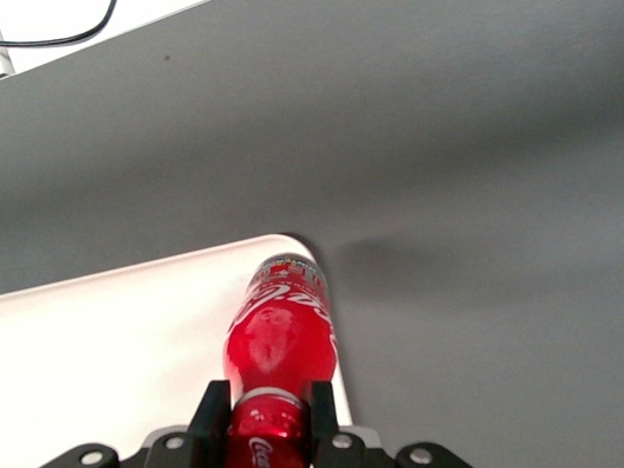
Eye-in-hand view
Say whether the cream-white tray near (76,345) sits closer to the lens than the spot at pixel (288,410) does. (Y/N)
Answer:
N
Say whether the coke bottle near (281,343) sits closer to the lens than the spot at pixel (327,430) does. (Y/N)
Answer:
N
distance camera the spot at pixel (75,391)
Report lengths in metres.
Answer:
0.40 m
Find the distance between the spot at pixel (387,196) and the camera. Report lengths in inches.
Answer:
15 in
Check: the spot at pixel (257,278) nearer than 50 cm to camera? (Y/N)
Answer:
Y
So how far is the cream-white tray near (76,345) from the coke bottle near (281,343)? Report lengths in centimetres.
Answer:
32 cm
